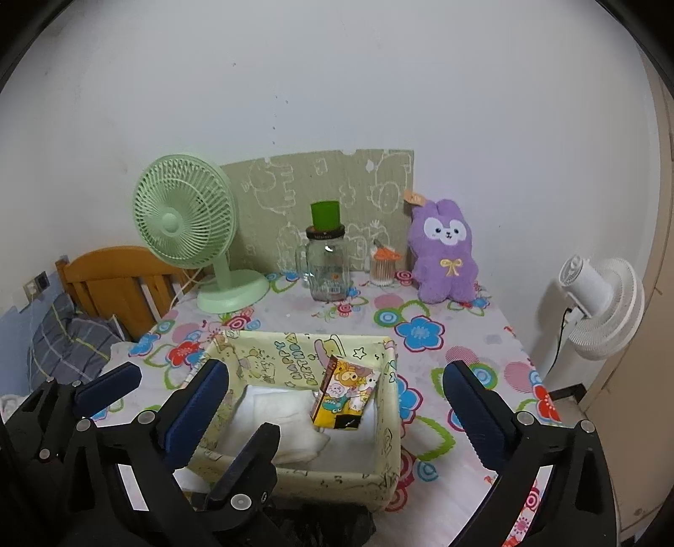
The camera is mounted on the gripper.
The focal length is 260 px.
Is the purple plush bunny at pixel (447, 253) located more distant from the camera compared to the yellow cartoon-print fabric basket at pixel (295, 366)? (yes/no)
yes
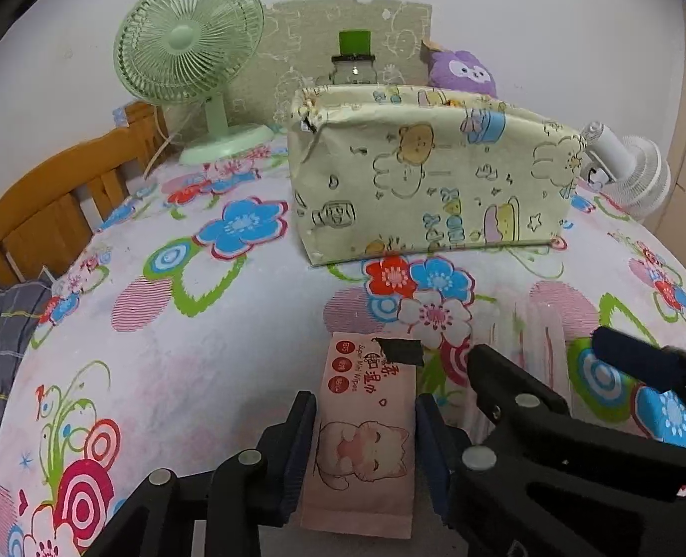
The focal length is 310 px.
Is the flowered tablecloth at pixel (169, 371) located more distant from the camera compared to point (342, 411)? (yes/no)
yes
